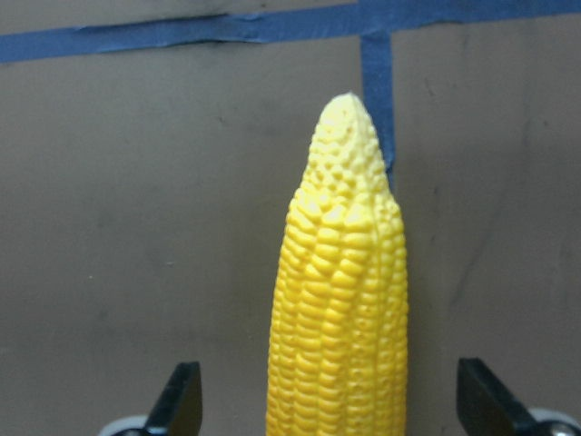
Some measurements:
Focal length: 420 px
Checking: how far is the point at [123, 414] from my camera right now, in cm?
20.1
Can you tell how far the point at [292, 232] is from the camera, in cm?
12.9
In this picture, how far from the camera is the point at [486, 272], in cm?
15.5
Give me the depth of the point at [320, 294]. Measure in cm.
12.3
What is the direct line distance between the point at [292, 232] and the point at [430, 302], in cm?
6.8
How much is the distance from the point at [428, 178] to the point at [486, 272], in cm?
4.1
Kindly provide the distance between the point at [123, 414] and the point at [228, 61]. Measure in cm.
16.9
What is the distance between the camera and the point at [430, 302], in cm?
16.2
